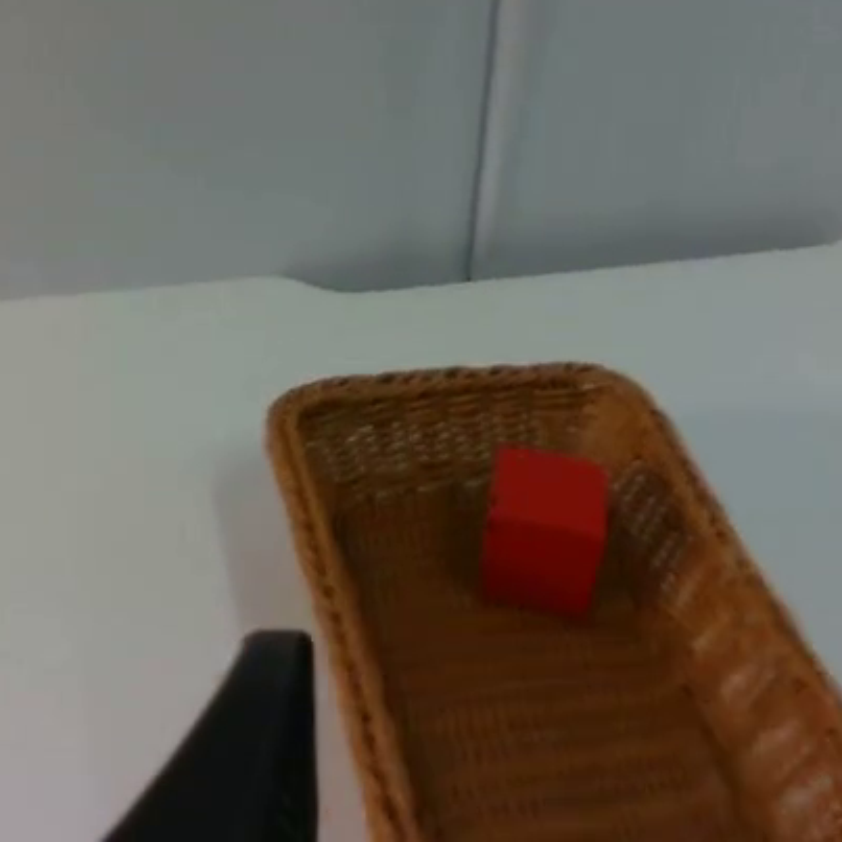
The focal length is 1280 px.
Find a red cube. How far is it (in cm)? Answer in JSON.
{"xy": [544, 525], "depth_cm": 54.0}
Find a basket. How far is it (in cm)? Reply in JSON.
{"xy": [721, 615], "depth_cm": 53.7}
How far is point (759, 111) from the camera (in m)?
0.82
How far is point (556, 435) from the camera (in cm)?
64.4
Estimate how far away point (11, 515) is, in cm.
63.1
